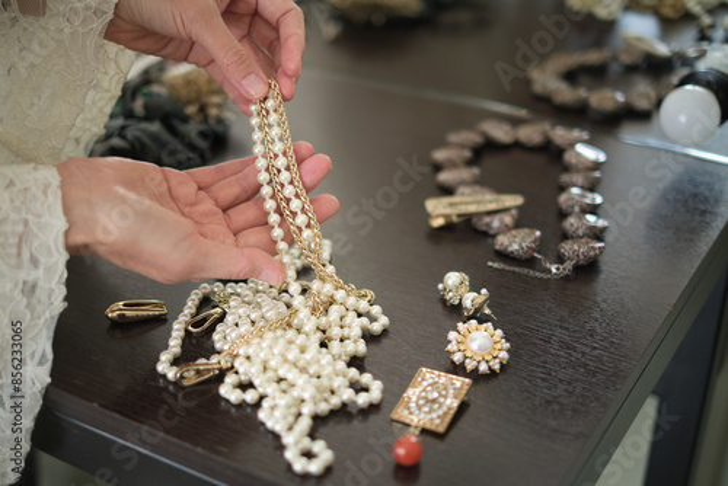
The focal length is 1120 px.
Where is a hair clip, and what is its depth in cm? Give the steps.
Pixel: (136, 310)
Opposite edges: (105, 313), (166, 309)
Span in the image = √((166 − 105)² + (313 − 309)²) = 61 px
Real span ≈ 4.1 cm
Depth = focal length × real span / span in the image = 1120 × 4.1 / 61 = 75.3 cm
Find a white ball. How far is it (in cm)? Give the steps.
Pixel: (690, 114)
Opposite edges: (663, 127), (717, 102)
Span in the image = √((717 − 663)² + (127 − 102)²) = 60 px
Real span ≈ 4.9 cm
Depth = focal length × real span / span in the image = 1120 × 4.9 / 60 = 91.5 cm
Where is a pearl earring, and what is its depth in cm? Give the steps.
Pixel: (478, 347)
Opposite edges: (447, 335), (508, 357)
Span in the image = √((508 − 447)² + (357 − 335)²) = 65 px
Real span ≈ 4.2 cm
Depth = focal length × real span / span in the image = 1120 × 4.2 / 65 = 72.4 cm
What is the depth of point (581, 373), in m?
0.713
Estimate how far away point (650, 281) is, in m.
0.802
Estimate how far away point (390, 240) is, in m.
0.855
